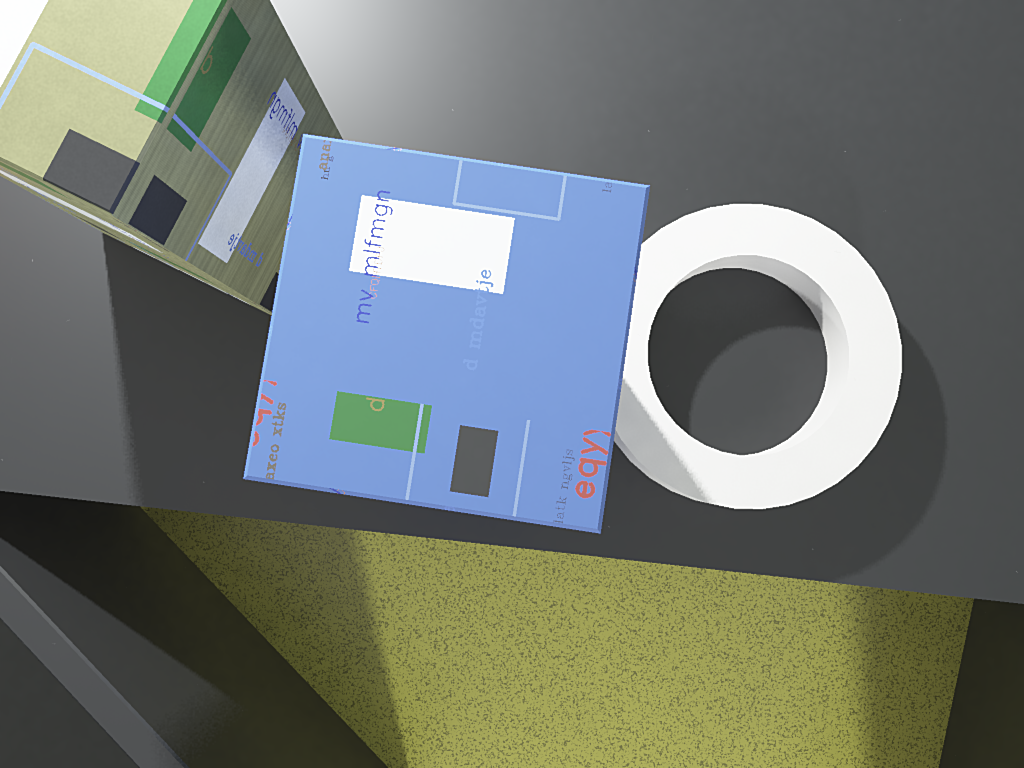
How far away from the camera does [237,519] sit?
0.543 m

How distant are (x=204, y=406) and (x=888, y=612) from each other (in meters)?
0.400

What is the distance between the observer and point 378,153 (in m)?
0.179

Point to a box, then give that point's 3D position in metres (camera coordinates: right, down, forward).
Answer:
(449, 333), at (-0.012, -0.010, 0.176)

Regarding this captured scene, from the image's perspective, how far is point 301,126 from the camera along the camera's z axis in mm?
287

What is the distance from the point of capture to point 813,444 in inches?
13.61

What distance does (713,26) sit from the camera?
0.383 meters

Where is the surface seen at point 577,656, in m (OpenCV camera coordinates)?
(0.038, 0.158, 0.537)

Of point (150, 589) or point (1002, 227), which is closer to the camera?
point (1002, 227)

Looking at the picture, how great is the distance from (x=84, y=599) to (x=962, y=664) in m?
0.466

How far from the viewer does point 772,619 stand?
21.20 inches

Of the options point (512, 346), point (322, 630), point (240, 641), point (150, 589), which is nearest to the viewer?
point (512, 346)

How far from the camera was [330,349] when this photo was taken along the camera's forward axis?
0.576 feet

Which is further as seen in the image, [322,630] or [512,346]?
[322,630]

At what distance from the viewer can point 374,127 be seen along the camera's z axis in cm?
38.0

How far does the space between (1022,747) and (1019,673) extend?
3.7cm

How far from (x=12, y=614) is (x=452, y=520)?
17.6 centimetres

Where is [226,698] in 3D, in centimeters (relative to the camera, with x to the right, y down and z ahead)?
(-13.3, 14.7, 43.3)
